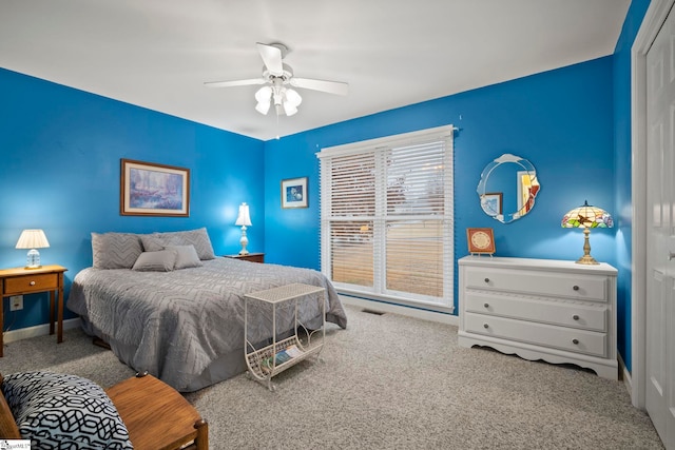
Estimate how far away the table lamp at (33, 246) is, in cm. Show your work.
Edge pixels: (32, 228), (32, 268)
Physical span ≈ 35.9 cm
Span in the image = 268 - 228 = 40 px
Focal length ≈ 310 px
Depth = focal length × physical span / span in the image = 310 × 35.9 / 40 = 278.2 cm
